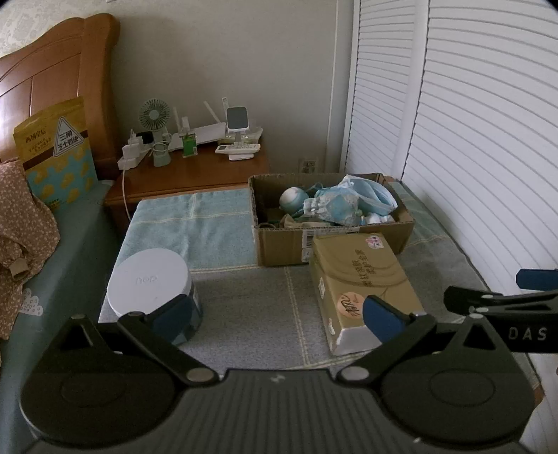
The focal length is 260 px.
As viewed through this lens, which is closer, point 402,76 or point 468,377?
point 468,377

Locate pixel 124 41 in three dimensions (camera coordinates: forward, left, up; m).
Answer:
(0.639, 0.547, 0.671)

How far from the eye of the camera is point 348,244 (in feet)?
0.99

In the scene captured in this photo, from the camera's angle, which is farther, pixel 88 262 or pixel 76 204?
pixel 76 204

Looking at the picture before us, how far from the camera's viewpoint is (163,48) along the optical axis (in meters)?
0.70

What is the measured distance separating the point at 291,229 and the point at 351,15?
2.933ft

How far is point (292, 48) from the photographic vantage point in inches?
31.14

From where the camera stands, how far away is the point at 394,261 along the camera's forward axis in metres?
0.28

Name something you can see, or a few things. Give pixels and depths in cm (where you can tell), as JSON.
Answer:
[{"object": "tan tissue pack", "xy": [365, 280], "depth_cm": 25.9}, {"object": "yellow bag", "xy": [56, 153]}, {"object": "white-lidded jar", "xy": [150, 284], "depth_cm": 24.4}, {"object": "open cardboard box", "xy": [280, 245], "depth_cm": 32.7}, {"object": "wooden headboard", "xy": [51, 96]}, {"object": "wooden nightstand", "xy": [196, 174], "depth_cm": 69.0}]

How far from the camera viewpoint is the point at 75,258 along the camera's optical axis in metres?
0.48

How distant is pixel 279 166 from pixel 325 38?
0.56 meters

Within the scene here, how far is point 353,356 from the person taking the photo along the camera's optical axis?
0.25m

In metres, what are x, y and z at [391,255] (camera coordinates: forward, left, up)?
(0.290, -0.134, -0.033)

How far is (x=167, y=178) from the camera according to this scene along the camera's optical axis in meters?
0.68

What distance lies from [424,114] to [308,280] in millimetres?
422

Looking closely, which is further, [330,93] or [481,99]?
[330,93]

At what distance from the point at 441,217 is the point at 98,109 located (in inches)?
38.11

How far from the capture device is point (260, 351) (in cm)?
25.8
